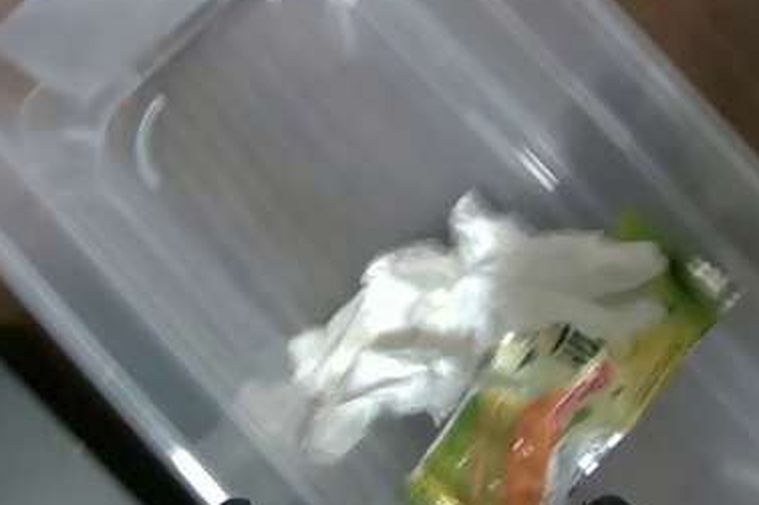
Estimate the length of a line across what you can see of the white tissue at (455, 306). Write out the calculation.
Real size ≈ 11.3 cm
Endpoints: (295, 380), (606, 238)
Apparent size = √((606 − 295)² + (380 − 238)²) = 342 px
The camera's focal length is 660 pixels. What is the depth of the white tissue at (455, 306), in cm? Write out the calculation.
Distance = focal length × real size ÷ apparent size = 660 × 11.3 ÷ 342 = 21.8 cm
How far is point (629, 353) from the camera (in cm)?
19.0
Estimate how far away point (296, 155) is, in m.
0.243
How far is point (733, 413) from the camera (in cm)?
24.2
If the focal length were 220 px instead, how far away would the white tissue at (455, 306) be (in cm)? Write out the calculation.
Distance = focal length × real size ÷ apparent size = 220 × 11.3 ÷ 342 = 7.3 cm
